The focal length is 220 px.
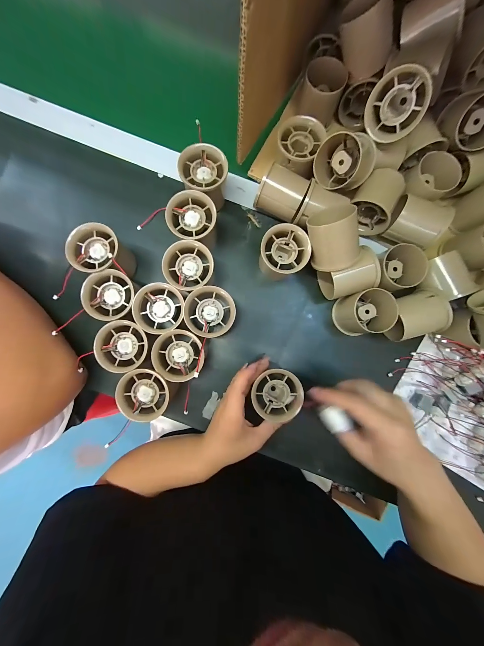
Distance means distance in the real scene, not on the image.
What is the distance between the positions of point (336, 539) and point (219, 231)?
1.360 ft

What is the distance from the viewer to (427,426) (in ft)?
0.95

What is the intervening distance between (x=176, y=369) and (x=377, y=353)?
257 millimetres

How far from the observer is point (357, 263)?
0.24m

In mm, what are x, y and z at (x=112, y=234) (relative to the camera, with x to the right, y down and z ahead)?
(-144, -98, 246)

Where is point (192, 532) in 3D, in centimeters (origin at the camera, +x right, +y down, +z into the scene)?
(-6.8, 28.6, 30.2)

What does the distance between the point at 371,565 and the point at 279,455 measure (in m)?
0.14

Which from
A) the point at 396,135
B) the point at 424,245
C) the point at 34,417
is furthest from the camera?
the point at 424,245

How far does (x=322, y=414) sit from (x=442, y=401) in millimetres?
193

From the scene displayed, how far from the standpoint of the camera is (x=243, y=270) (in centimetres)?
31.2

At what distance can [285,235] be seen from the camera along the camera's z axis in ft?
0.84

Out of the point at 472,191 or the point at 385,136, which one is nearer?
the point at 385,136

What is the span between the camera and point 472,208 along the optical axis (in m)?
0.28

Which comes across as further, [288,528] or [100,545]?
[288,528]

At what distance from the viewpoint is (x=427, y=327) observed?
263 mm

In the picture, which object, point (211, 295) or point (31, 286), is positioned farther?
point (31, 286)

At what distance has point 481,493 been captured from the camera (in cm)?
28.1

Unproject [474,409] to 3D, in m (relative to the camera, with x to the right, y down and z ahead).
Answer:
(0.288, 0.107, 0.274)

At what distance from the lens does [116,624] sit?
9.24 inches

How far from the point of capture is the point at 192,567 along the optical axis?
0.930ft

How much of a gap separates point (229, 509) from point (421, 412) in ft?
0.97

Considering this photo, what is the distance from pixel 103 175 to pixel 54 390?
1.761 feet

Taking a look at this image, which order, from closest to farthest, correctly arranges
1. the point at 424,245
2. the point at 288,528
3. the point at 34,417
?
1. the point at 34,417
2. the point at 424,245
3. the point at 288,528
